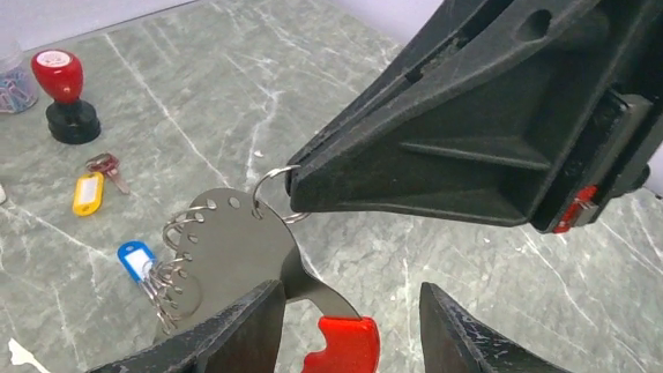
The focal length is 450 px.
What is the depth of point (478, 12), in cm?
12.4
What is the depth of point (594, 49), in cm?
12.0
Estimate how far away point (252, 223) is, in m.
0.14
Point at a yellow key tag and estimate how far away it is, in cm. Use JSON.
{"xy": [88, 193], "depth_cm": 37.6}
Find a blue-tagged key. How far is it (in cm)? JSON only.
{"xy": [136, 259], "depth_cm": 35.4}
